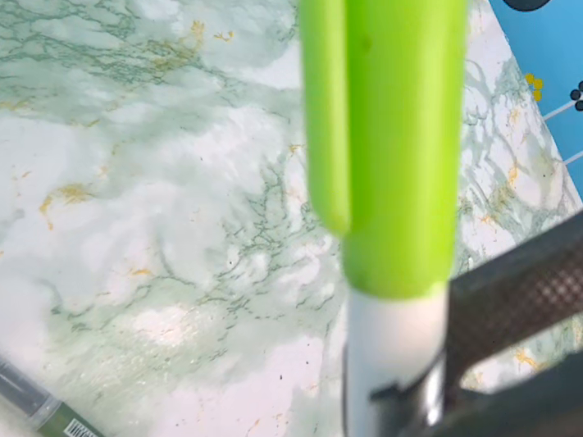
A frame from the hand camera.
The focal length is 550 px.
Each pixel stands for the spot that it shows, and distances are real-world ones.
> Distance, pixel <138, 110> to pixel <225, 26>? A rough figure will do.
8 centimeters.
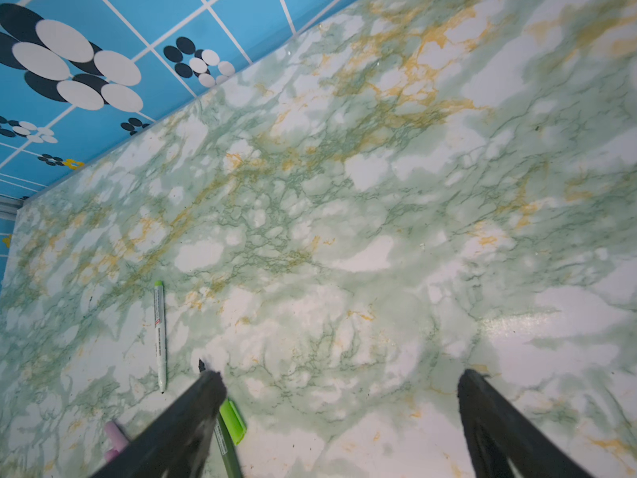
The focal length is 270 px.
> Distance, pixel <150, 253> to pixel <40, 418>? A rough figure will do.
29 centimeters.
